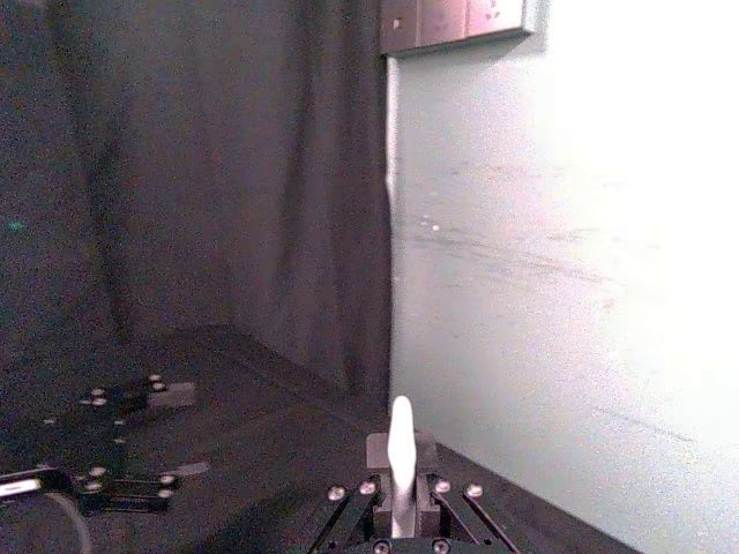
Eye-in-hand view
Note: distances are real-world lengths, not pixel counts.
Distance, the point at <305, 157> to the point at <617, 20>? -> The distance is about 50.0 cm.
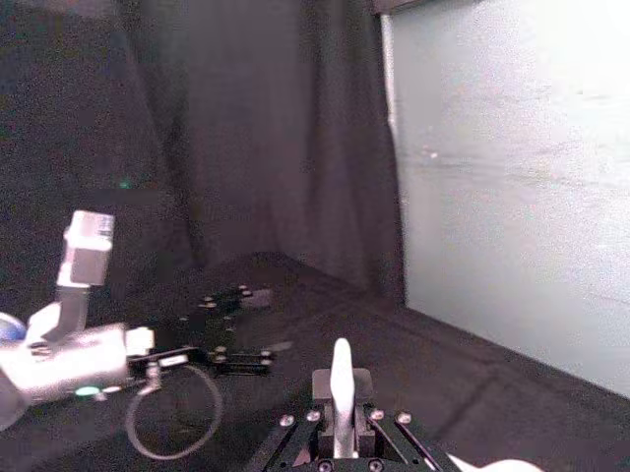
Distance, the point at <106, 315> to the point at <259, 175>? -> The distance is about 41.1 cm.
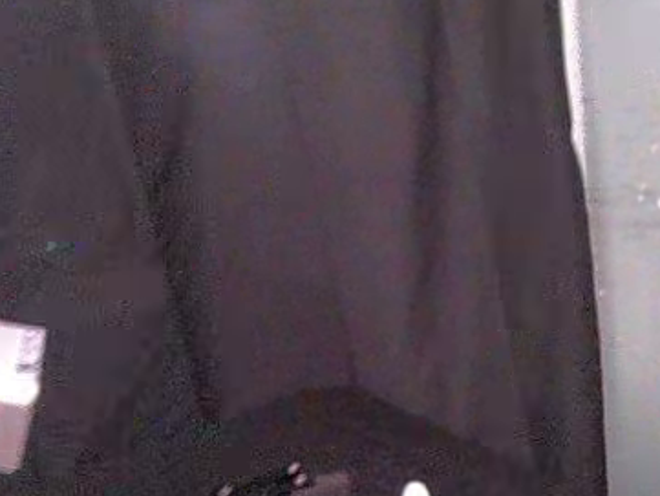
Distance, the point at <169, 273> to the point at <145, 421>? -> The distance is about 16.9 cm.
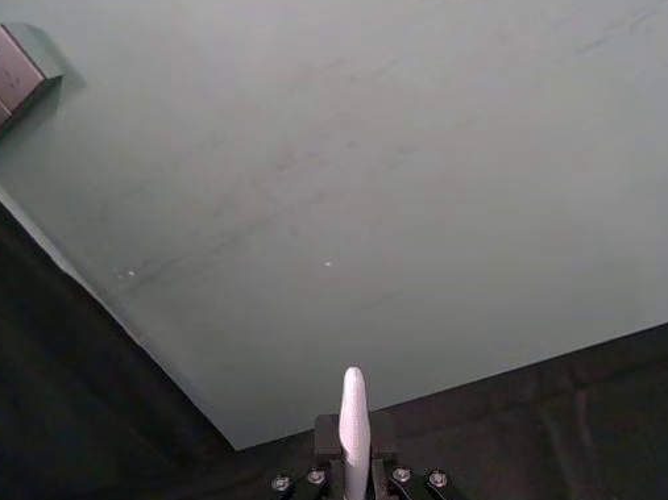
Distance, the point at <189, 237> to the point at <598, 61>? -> The distance is about 60.5 cm.
